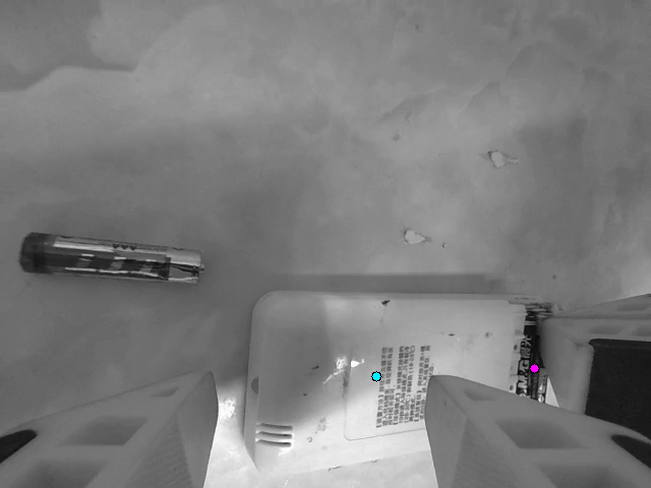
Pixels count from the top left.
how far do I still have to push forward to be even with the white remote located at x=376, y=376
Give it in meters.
0.024 m
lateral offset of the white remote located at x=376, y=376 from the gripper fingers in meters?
0.017 m to the right
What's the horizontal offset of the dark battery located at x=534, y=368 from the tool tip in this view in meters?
0.081 m to the right
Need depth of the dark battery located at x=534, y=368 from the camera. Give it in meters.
0.151 m
